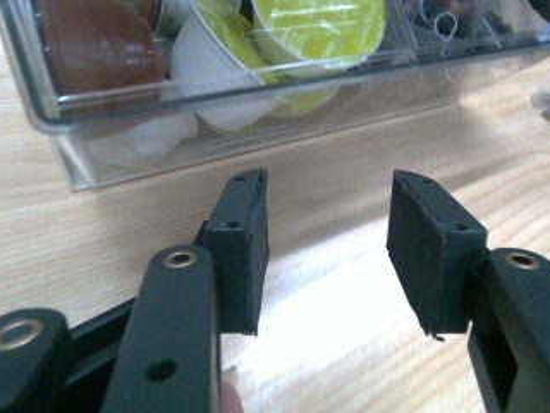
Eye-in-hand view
Q: checking depth order, point <9, 40> or point <279, 381> nearer the camera?
A: point <9, 40>
Q: Depth order question: does point <246, 100> come after point <193, 147> going away from the camera? Write 1 for yes and 0 for no.
A: 0
Q: I'd like the distance from the camera to point <78, 258>. (in inches)
A: 6.3
Q: What's the camera's distance to point <311, 283>? (in inches)
A: 6.6
